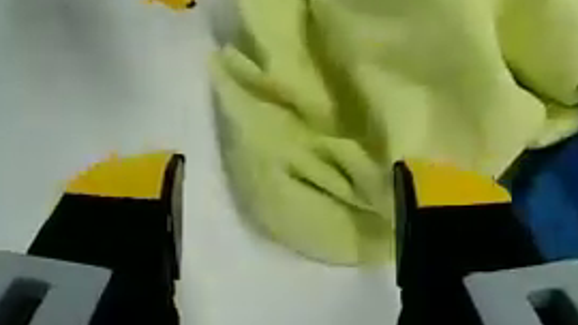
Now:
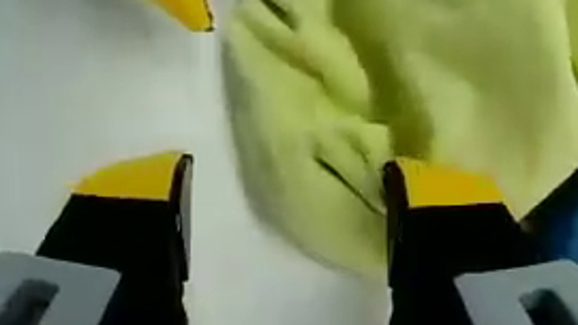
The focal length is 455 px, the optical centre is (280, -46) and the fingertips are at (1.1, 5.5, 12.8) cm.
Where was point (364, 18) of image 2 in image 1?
[329, 46]
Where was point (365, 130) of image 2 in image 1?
[335, 145]
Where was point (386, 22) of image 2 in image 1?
[346, 47]
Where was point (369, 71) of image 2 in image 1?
[334, 99]
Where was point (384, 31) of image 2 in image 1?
[345, 55]
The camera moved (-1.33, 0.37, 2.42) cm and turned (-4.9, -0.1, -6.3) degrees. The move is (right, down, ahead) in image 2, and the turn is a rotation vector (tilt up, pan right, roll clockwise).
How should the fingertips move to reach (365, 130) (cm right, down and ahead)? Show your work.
Match in image 1: (335, 145)
Lens distortion: noticeable, but triangulation still works here
Without the rotation = (335, 145) rotated by (4.9, 0.1, 6.3) degrees = (316, 106)
Disparity in x = 316 - 365 = -49 px
Pixels from centre = 316 - 280 = 36 px
Depth = (focal length * move right - pixels from centre * move ahead) / disparity = (455 * (-1.33) - 36 * 2.42) / (-49) = (-605.15 - 87.12) / (-49) = -692.27 / (-49) = 14.1 cm
Right of the camera ≈ 2.8 cm
Down from the camera ≈ 5.9 cm
From the fingertips = (right, down, depth) - fingertips = (2.8, 5.9, 14.1) - (1.1, 5.5, 12.8) = (1.7, 0.4, 1.3) cm
Would closing now pinch that exact spot? maybe
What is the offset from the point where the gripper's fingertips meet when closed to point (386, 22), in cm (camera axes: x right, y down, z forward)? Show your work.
Match in image 1: (346, 47)
Lens distortion: small
Without the rotation = (346, 47) rotated by (4.9, 0.1, 6.3) degrees = (338, 14)
Disparity in x = 338 - 386 = -48 px
Pixels from centre = 338 - 280 = 58 px
Depth = (focal length * move right - pixels from centre * move ahead) / disparity = (455 * (-1.33) - 58 * 2.42) / (-48) = (-605.15 - 140.36) / (-48) = -745.51 / (-48) = 15.5 cm
Right of the camera = (x - centre x) * depth / focal length = (386 - 280) * 15.5 / 455 = 3.6 cm
Down from the camera = (y - centre y) * depth / focal length = (22 - (-46)) * 15.5 / 455 = 2.3 cm
From the fingertips = (right, down, depth) - fingertips = (3.6, 2.3, 15.5) - (1.1, 5.5, 12.8) = (2.5, -3.2, 2.7) cm
Would closing now pinch that exact spot? no
